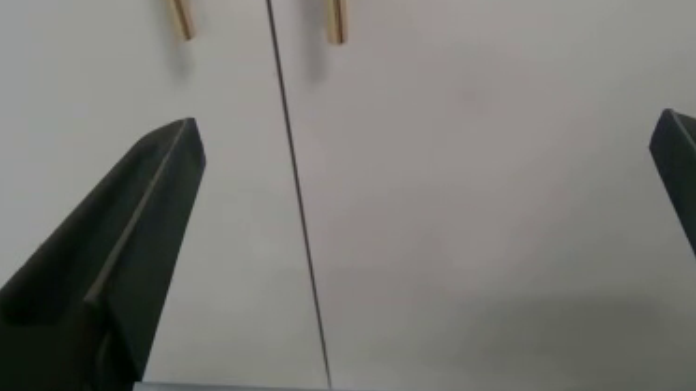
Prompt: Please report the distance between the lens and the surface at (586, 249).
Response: 18.2 inches

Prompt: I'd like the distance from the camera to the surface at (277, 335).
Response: 23.5 inches

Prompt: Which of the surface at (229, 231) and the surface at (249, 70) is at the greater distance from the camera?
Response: The surface at (229, 231)

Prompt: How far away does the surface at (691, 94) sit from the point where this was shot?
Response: 13.6 inches

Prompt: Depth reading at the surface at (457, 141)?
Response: 15.2 inches

